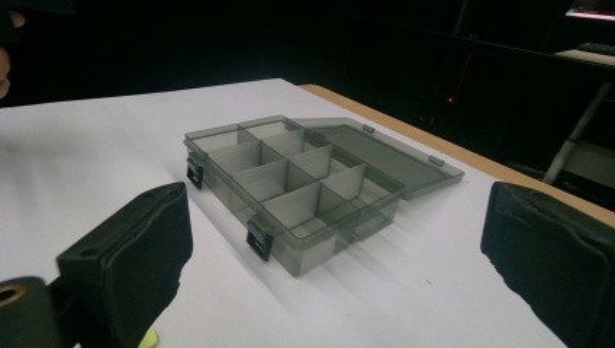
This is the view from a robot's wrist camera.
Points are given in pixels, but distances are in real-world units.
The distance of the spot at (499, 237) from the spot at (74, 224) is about 0.305 m.
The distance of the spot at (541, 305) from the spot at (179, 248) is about 0.087 m.
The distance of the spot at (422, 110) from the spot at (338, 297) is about 1.736 m.
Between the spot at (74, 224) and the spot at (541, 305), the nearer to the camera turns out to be the spot at (541, 305).
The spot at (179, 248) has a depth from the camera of 0.079 m.
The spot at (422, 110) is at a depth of 1.779 m.
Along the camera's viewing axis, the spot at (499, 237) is 0.082 m out.
